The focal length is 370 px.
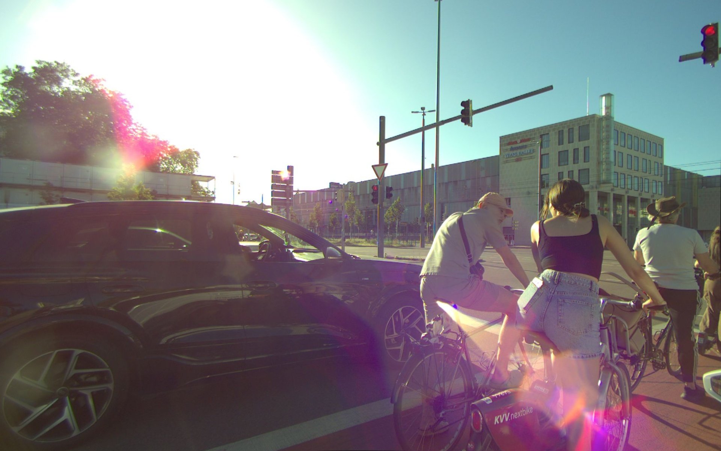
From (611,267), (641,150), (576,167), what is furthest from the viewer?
(641,150)

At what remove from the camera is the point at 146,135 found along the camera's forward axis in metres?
52.1

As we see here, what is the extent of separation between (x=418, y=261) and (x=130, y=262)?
213cm

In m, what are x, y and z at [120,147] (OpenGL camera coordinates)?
(-34.67, 11.06, -52.88)

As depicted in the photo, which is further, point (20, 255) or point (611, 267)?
point (20, 255)

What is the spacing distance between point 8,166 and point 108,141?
12917mm

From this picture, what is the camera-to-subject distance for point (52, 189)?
3877 cm

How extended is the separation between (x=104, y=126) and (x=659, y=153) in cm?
9605

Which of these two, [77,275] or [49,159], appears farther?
[49,159]

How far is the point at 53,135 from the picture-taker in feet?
154

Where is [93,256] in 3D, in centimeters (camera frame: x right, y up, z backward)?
(-196, -20, -268)

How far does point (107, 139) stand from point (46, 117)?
656 centimetres

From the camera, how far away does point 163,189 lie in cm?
4440

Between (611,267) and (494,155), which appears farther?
(494,155)

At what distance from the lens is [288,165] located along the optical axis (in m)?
33.3

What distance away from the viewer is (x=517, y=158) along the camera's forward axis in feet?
232

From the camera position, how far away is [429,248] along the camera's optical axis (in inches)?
103

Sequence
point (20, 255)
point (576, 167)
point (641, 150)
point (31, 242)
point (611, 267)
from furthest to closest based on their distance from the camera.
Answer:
point (641, 150) → point (576, 167) → point (31, 242) → point (20, 255) → point (611, 267)

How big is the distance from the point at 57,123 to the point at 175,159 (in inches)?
719

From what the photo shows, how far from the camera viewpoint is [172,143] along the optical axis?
65553mm

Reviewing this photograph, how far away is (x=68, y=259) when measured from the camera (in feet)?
8.35

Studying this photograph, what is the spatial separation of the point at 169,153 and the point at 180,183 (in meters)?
21.9

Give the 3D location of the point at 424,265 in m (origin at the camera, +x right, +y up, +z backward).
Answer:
(0.42, -0.24, -2.56)
